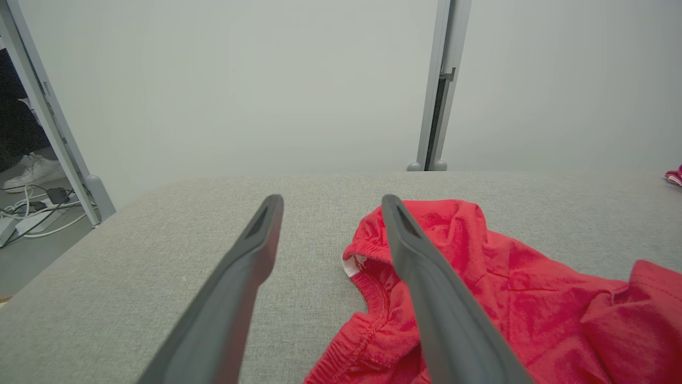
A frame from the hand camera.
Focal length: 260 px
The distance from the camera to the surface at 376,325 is 16 cm.
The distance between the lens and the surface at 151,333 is 20 cm.
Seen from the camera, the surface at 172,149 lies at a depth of 78 cm.
